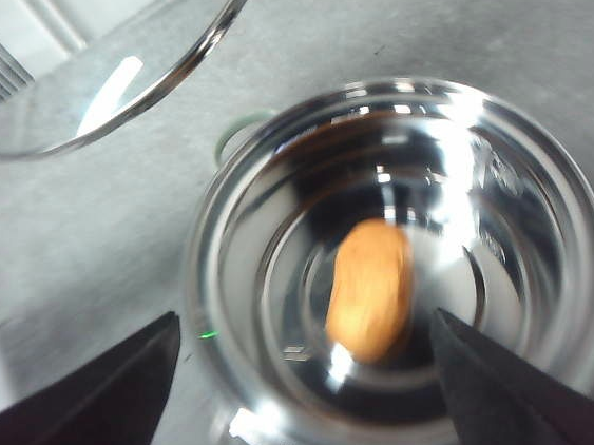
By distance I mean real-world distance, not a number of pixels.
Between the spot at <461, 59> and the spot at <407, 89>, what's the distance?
22.4 centimetres
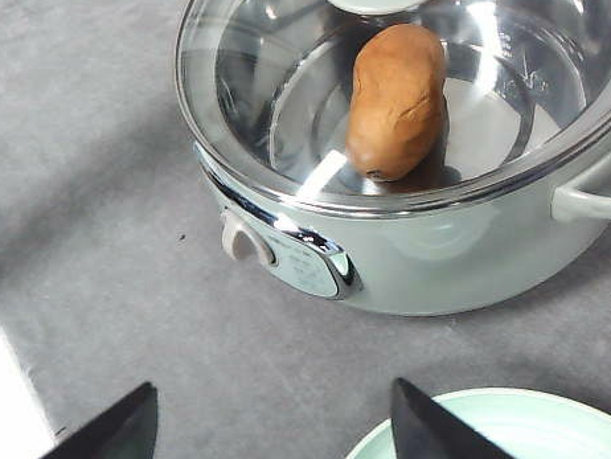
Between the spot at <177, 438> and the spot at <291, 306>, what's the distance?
11.1 centimetres
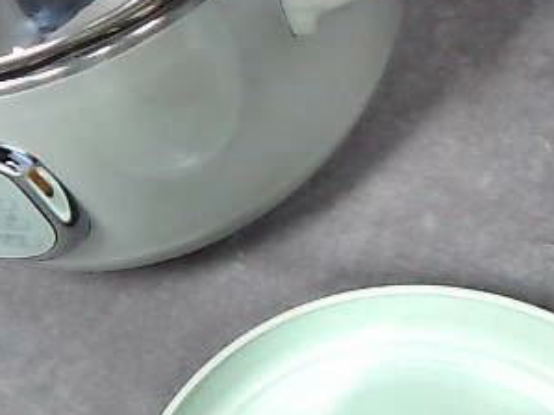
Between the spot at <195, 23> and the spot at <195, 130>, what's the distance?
4.0 centimetres
